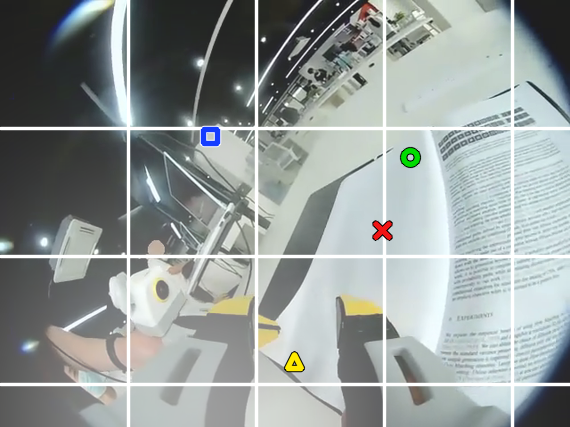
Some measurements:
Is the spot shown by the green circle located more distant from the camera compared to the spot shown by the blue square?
no
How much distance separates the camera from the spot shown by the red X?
roughly 0.175 m
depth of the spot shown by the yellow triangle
roughly 0.157 m
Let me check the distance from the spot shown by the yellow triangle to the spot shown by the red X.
roughly 0.166 m
